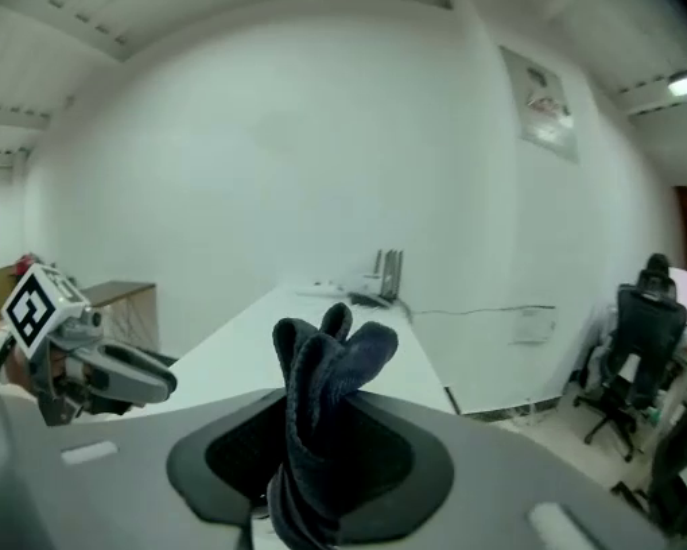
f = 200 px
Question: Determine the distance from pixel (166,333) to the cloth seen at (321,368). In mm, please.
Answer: 1660

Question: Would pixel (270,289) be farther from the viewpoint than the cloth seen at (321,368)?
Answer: yes

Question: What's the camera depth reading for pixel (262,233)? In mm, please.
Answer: 1000

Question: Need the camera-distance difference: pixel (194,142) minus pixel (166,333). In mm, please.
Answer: -216

